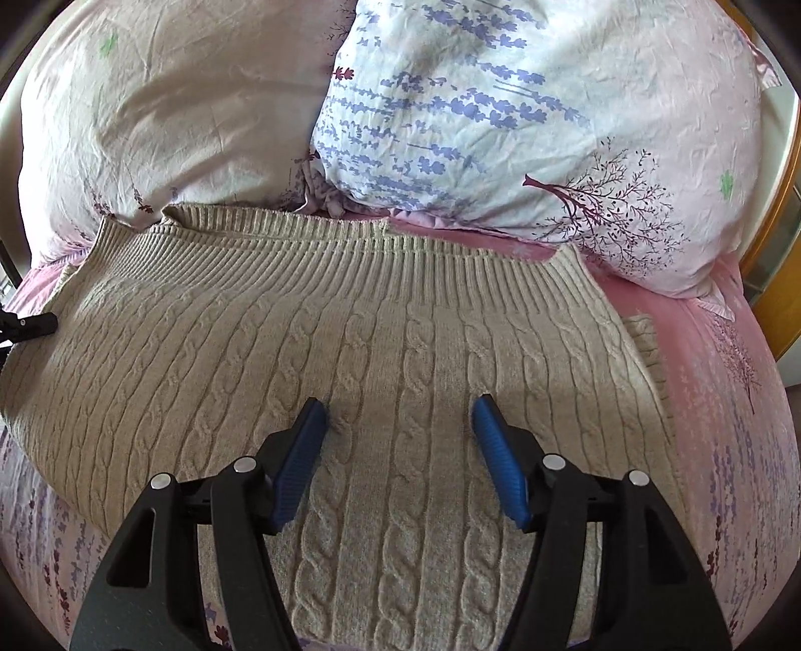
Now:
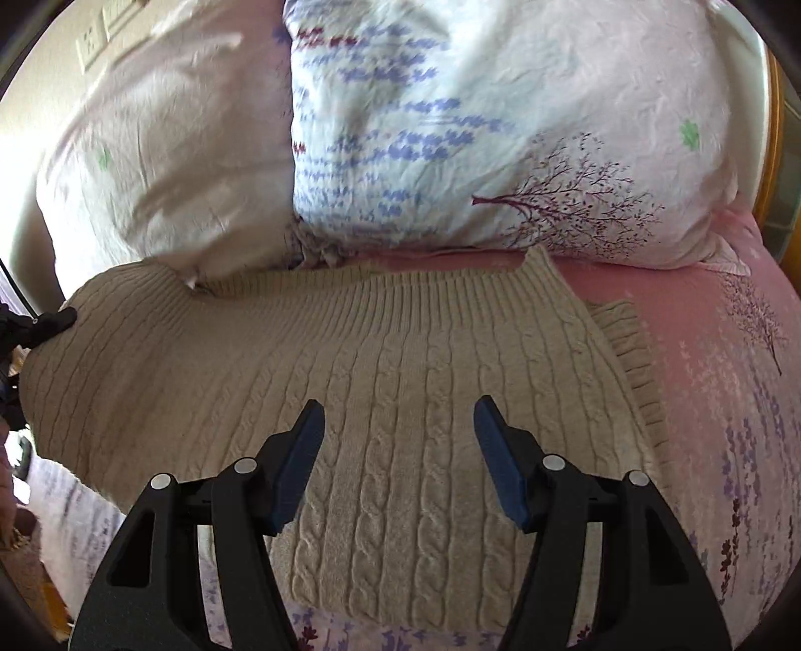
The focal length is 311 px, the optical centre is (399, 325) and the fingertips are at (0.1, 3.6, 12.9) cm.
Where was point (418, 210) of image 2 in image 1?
[463, 174]
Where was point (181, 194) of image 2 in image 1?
[185, 96]
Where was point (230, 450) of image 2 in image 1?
[195, 427]
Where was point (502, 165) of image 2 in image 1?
[566, 154]
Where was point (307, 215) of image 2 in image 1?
[326, 152]
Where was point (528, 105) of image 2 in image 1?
[606, 108]
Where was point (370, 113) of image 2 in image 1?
[443, 59]
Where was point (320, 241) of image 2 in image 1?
[328, 186]
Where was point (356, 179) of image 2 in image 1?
[403, 123]
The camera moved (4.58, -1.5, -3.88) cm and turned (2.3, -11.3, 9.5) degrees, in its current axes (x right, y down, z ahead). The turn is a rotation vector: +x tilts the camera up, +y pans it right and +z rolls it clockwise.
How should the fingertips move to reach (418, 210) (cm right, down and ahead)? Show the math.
In image 1: (463, 174)
Lens distortion: noticeable, but triangulation still works here
With the camera's turn undone = (463, 174) rotated by (-2.3, 11.3, -9.5) degrees = (502, 168)
Disparity in x = 502 - 418 = 84 px
Pixels from centre = 502 - 399 = 103 px
Depth = (focal length × move right - pixels from centre × move ahead) / disparity = (311 × 4.58 - 103 × (-3.88)) / 84 = (1424.38 - (-399.64)) / 84 = 1824.02 / 84 = 21.7 cm
Right of the camera ≈ 1.4 cm
Down from the camera ≈ -8.5 cm
From the fingertips = (right, down, depth) - fingertips = (1.4, -8.5, 21.7) - (0.1, 3.6, 12.9) = (1.3, -12.1, 8.8) cm
Between the fingers? no
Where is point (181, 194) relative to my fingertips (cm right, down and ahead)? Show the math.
In image 1: (185, 96)
Lens distortion: too large to triangulate
Estimated depth ≈ 20.6 cm
Right of the camera ≈ -19.3 cm
Down from the camera ≈ -11.6 cm
From the fingertips = (right, down, depth) - fingertips = (-19.3, -11.6, 20.6) - (0.1, 3.6, 12.9) = (-19.4, -15.2, 7.7) cm
Between the fingers? no
